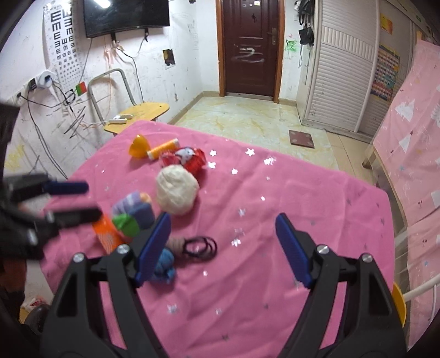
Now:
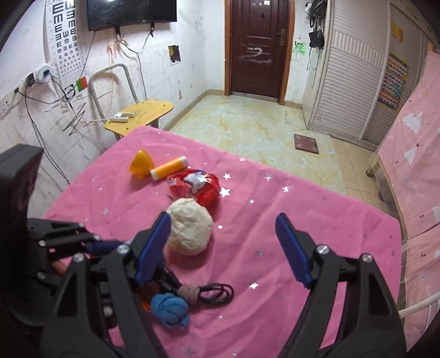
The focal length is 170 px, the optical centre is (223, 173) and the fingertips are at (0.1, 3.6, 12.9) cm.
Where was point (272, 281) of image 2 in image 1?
[254, 238]
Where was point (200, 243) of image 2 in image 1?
[186, 201]
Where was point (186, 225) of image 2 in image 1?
[174, 185]
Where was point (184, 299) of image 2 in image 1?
[170, 250]
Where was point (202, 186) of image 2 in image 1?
[189, 157]
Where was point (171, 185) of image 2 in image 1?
[163, 157]
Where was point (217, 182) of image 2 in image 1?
[203, 155]
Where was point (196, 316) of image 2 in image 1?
[181, 271]
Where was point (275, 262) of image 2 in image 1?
[256, 220]
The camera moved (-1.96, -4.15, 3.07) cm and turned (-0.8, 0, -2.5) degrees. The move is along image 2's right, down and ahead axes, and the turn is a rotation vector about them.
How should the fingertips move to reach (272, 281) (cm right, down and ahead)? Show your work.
Match in image 1: (254, 238)
Lens distortion: too large to triangulate
Estimated depth ≈ 14.4 cm
Right of the camera ≈ 5.0 cm
Down from the camera ≈ 11.1 cm
Offset = (right, down, depth) - fingertips = (5.0, 11.1, 14.4) - (0.1, 3.6, 12.9) = (4.9, 7.5, 1.5) cm
Between the fingers? no
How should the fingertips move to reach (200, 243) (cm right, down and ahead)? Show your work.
Match in image 1: (186, 201)
Lens distortion: too large to triangulate
Estimated depth ≈ 15.6 cm
Right of the camera ≈ -2.2 cm
Down from the camera ≈ 6.9 cm
Offset = (right, down, depth) - fingertips = (-2.2, 6.9, 15.6) - (0.1, 3.6, 12.9) = (-2.3, 3.3, 2.7) cm
Between the fingers? no
